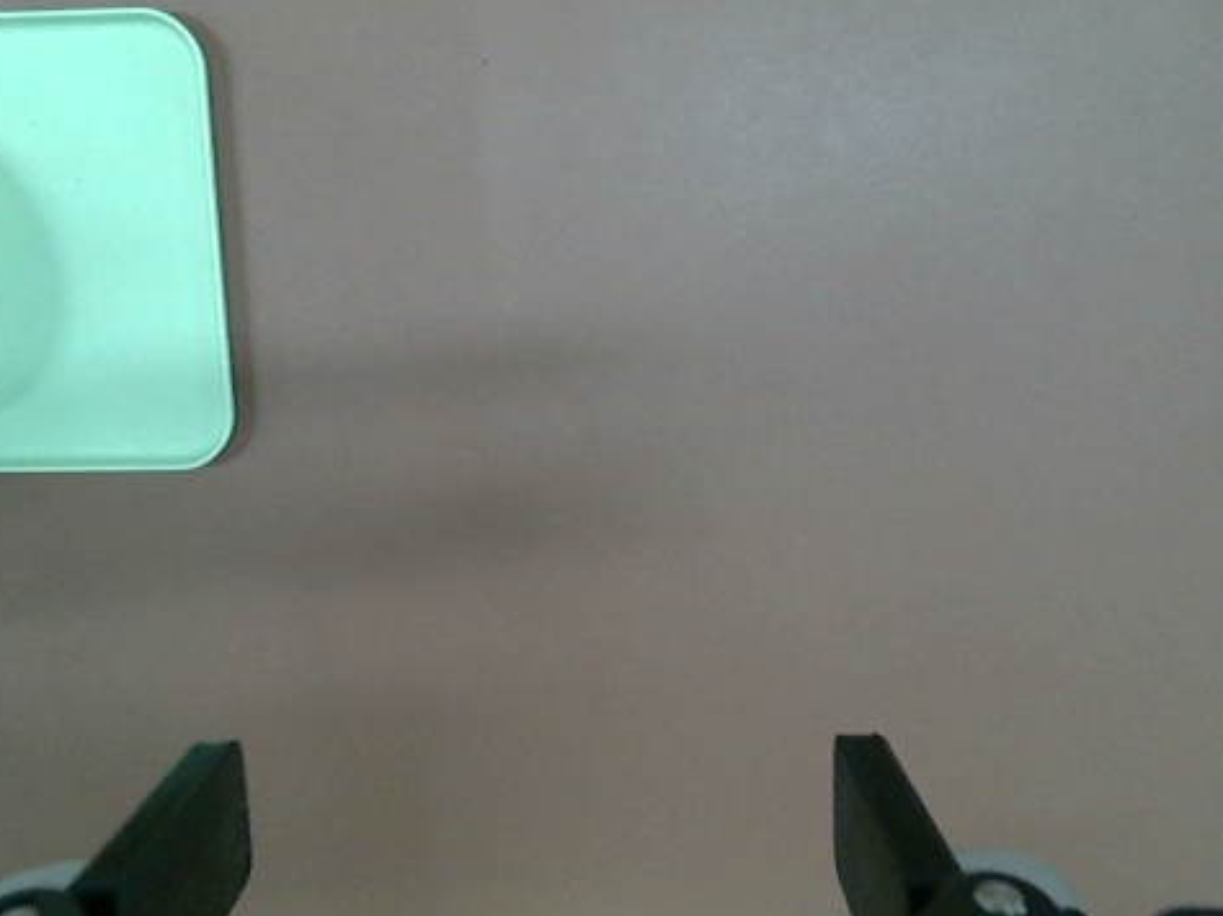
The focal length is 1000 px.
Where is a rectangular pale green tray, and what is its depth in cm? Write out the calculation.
Location: (70, 352)
Endpoints: (0, 13), (5, 469)
Size in pixels = sqrt((5 - 0)**2 + (469 - 13)**2) = 456 px
Physical size ~ 26.9 cm
Distance from the camera = focal length * physical size / size in pixels = 1000 * 26.9 / 456 = 59.0 cm
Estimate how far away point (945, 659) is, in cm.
60.2
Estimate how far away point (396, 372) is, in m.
0.590
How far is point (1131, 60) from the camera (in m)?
0.543
